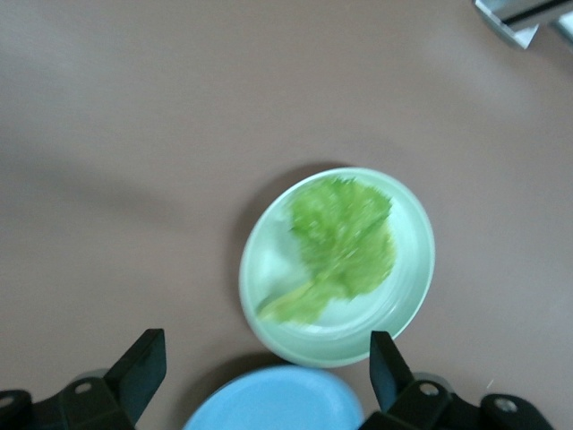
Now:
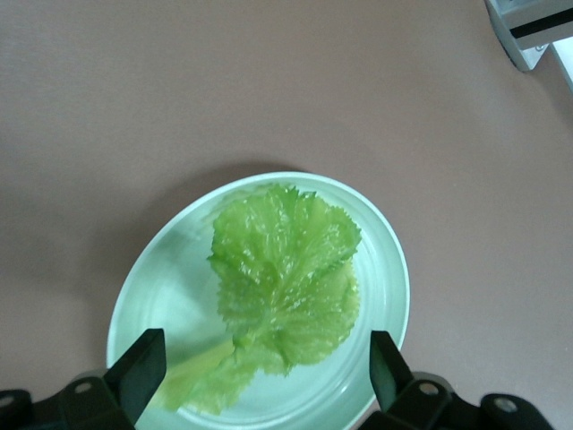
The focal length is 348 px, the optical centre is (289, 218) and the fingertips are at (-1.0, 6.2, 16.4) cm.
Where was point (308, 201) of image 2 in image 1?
[349, 185]
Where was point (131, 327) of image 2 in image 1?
[251, 276]
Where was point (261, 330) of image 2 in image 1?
[329, 272]
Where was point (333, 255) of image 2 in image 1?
[370, 219]
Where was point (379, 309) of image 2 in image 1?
[412, 252]
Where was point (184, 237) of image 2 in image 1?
[274, 219]
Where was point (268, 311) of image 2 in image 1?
[332, 260]
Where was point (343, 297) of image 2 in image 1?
[382, 247]
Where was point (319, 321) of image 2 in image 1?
[367, 264]
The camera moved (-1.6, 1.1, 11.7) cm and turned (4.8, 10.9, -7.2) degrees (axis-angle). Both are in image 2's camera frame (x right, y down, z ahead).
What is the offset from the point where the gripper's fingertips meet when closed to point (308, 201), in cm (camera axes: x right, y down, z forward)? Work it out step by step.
Same point in image 1: (349, 185)
Lens distortion: small
Corrected for the turn = (349, 185) rotated by (-4.8, -10.9, 7.2) degrees = (284, 218)
Shift in x = 284 - 308 = -24 px
Pixels from centre = 284 - 289 = -5 px
Depth = (focal length * move right - pixels from centre * move ahead) / shift = (348 * (-1.6) - (-5) * 11.7) / (-24) = (-556.8 - (-58.5)) / (-24) = -498.3 / (-24) = 20.8 cm
Right of the camera = (x - centre x) * depth / focal length = (308 - 289) * 20.8 / 348 = 1.1 cm
Down from the camera = (y - centre y) * depth / focal length = (201 - 218) * 20.8 / 348 = -1.0 cm
Offset = (right, down, depth) - fingertips = (1.1, -1.0, 20.8) - (-1.0, 6.2, 16.4) = (2.1, -7.2, 4.4) cm
Between the fingers? no
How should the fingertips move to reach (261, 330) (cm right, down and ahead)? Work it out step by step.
Same point in image 1: (329, 272)
Lens distortion: small
Corrected for the turn = (329, 272) rotated by (-4.8, -10.9, 7.2) degrees = (254, 303)
Shift in y = 303 - 330 = -27 px
Pixels from centre = 303 - 218 = 85 px
Depth = (focal length * move down - pixels from centre * move ahead) / shift = (348 * 1.1 - 85 * 11.7) / (-27) = (382.8 - 994.5) / (-27) = -611.7 / (-27) = 22.7 cm
Right of the camera = (x - centre x) * depth / focal length = (261 - 289) * 22.7 / 348 = -1.8 cm
Down from the camera = (y - centre y) * depth / focal length = (330 - 218) * 22.7 / 348 = 7.3 cm
Offset = (right, down, depth) - fingertips = (-1.8, 7.3, 22.7) - (-1.0, 6.2, 16.4) = (-0.8, 1.1, 6.3) cm
Between the fingers? no
